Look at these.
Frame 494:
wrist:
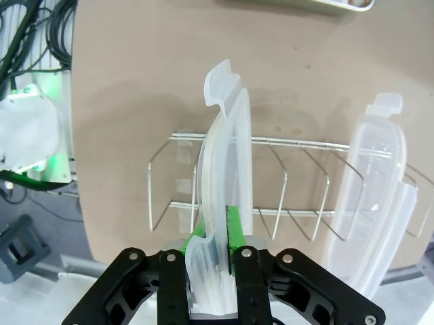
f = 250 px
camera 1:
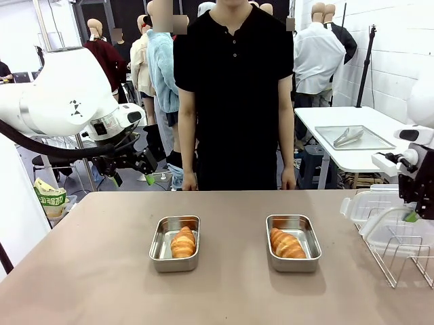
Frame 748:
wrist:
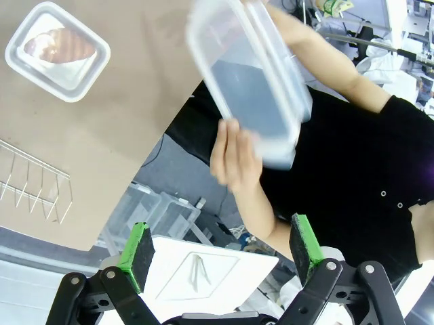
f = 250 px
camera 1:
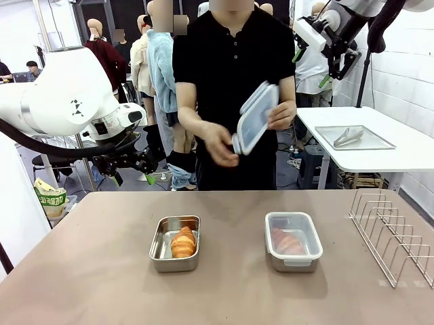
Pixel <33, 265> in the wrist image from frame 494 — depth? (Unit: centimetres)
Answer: It's roughly 129.2 centimeters from the lens.
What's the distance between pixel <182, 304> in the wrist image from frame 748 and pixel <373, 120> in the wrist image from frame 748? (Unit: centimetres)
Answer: Best guess: 113.3 centimeters.
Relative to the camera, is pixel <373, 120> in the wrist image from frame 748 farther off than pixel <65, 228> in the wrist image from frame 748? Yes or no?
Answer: no
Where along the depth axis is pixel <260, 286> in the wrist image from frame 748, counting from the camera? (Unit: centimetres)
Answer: It's 299.1 centimeters away.
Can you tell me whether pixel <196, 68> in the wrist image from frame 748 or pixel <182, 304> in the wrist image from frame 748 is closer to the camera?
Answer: Pretty sure it's pixel <196, 68> in the wrist image from frame 748.
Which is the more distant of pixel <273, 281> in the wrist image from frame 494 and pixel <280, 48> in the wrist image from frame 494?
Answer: Pixel <280, 48> in the wrist image from frame 494.
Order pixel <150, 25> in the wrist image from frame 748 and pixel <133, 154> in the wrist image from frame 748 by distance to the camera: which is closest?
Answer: The closer one is pixel <150, 25> in the wrist image from frame 748.
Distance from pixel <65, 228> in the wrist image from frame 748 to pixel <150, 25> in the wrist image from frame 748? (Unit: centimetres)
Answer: It comes to 54.2 centimeters.
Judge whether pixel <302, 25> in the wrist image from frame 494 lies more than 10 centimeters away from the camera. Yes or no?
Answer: yes
